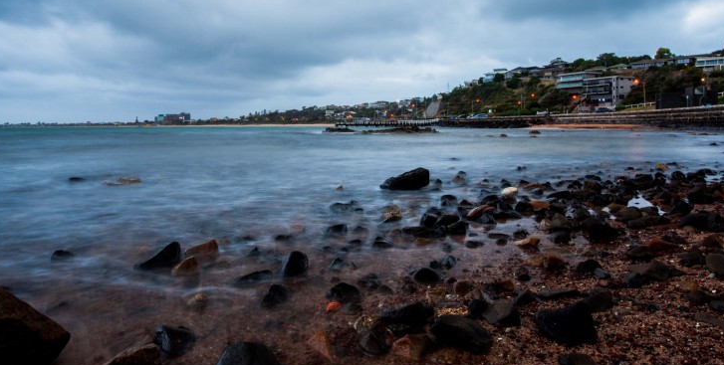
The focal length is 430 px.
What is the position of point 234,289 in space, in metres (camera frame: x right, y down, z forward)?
(-1.19, 1.00, 4.04)

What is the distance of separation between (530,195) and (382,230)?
13.9ft

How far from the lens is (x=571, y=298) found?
3447 millimetres

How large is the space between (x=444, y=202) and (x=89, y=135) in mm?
89624

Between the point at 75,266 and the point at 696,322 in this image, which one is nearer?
the point at 696,322

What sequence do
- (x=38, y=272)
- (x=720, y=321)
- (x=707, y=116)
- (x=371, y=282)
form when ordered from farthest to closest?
(x=707, y=116), (x=38, y=272), (x=371, y=282), (x=720, y=321)

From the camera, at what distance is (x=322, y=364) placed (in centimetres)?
269

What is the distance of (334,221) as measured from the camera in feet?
23.0

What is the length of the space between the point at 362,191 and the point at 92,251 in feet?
19.9

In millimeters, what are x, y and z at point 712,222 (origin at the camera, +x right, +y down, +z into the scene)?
(4457, 506, 5376)

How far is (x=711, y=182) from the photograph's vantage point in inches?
387

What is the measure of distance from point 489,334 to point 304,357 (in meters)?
1.22

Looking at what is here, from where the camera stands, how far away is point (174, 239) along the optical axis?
6.16 m

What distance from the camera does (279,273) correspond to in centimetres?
444

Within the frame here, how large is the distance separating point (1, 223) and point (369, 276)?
710 centimetres

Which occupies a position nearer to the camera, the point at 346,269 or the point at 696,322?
the point at 696,322

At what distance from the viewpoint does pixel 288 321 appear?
3.33 metres

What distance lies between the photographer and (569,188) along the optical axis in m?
9.55

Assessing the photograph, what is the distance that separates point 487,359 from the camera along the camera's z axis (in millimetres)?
2609

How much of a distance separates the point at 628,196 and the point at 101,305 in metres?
8.68

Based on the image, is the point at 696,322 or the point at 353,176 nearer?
the point at 696,322

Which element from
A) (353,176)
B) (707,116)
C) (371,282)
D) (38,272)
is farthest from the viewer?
(707,116)

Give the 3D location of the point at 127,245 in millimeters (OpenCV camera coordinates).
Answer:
(-3165, 851, 5909)
